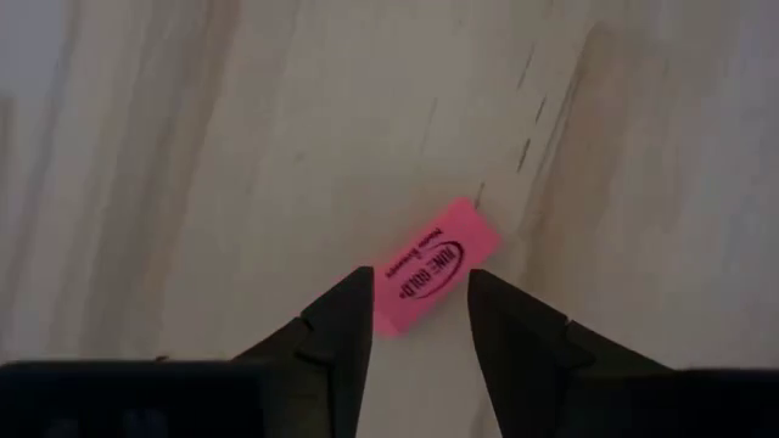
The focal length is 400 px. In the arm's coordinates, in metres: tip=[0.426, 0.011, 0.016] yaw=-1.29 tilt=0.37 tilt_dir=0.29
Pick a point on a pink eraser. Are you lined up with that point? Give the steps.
Pink eraser: pixel (433, 267)
Where the gripper would land: (424, 283)
Error right in the image ≈ 0.004 m
Error up in the image ≈ 0.005 m
Image right, in the arm's axes = (cos(yaw), sin(yaw)) = (cos(-1.29), sin(-1.29)) = (0.277, -0.961)
Image up, in the arm's axes = (-sin(yaw), cos(yaw)) = (0.961, 0.277)
Move = error right × image right + error up × image up = 0.004 × (0.277, -0.961) + 0.005 × (0.961, 0.277) = (0.006, -0.002) m
New position = tip + move = (0.426, 0.011) + (0.006, -0.002) = (0.432, 0.009) m
Length of the move = √(0.006² + (-0.002)²) = 0.006 m
Lined up (within 0.02 m)? 0.006 < 0.02, so yes
